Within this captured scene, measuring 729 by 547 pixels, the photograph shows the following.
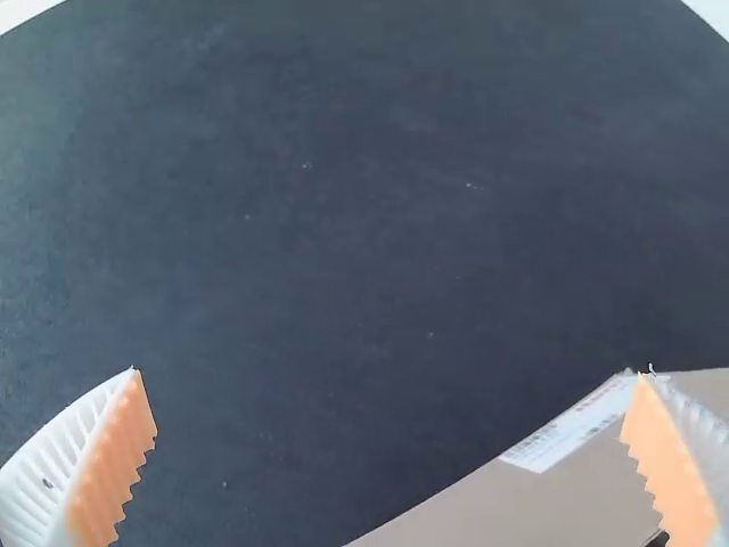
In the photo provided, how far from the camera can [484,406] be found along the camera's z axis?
1.174ft

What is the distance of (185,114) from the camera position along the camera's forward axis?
19.32 inches

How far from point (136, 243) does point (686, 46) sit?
1.852 feet

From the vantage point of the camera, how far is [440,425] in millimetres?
352

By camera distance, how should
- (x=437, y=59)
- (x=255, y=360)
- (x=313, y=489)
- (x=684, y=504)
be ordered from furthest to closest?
(x=437, y=59), (x=255, y=360), (x=313, y=489), (x=684, y=504)

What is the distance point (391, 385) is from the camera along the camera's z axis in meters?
0.365

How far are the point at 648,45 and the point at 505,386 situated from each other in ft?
1.338

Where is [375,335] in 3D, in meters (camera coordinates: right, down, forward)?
(-0.011, 0.031, 0.382)

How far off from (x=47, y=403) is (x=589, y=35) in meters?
0.573

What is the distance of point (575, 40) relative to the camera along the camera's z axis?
1.790ft

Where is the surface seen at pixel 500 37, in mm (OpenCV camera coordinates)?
(101, -233, 543)

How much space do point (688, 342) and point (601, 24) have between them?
0.361 m

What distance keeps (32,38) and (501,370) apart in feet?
2.162

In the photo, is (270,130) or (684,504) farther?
(270,130)

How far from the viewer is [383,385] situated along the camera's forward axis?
36.5 centimetres

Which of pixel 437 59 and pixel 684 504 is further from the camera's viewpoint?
pixel 437 59

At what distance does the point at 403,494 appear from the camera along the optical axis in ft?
1.085

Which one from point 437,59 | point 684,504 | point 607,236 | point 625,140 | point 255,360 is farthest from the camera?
point 437,59

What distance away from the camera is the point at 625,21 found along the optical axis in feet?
1.878

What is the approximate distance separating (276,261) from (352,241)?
0.173 ft

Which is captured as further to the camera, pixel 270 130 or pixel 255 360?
pixel 270 130

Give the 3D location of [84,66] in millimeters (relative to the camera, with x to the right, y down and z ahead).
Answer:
(-320, -227, 541)

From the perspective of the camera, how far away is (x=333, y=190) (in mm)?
443
